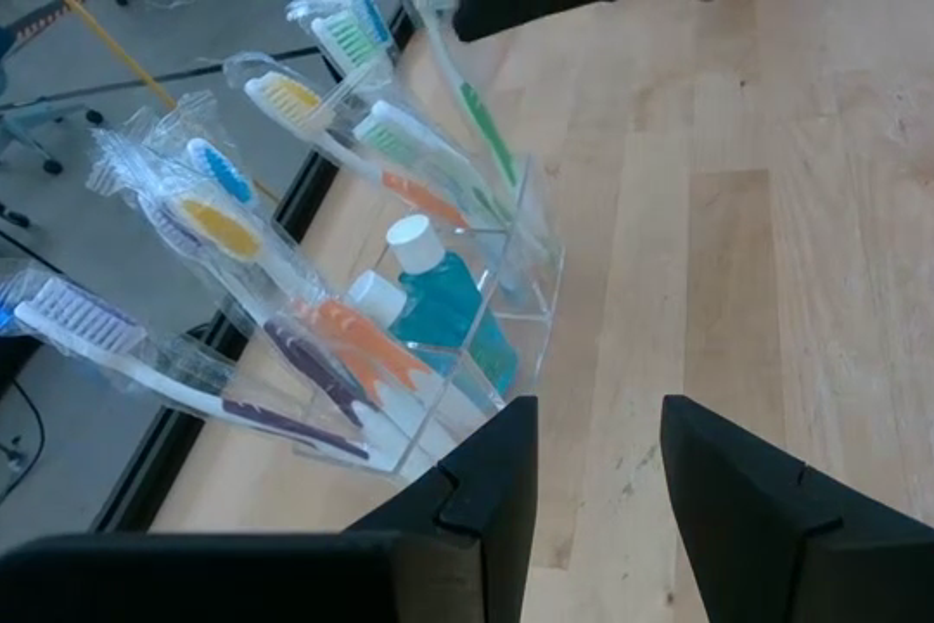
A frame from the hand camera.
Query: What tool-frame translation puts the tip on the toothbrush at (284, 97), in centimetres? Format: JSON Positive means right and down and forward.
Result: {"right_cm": -10.7, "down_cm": -6.1, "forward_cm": 12.5}
